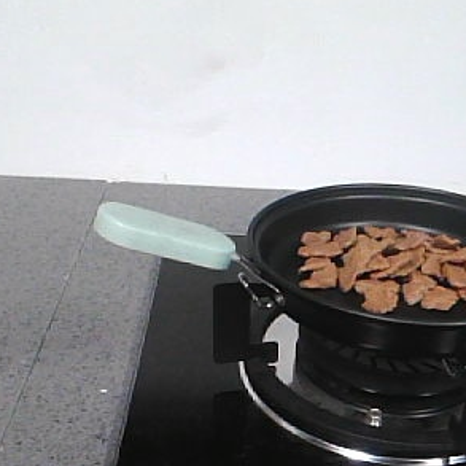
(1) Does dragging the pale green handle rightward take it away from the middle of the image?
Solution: no
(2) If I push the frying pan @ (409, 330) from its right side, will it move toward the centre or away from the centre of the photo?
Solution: toward the centre
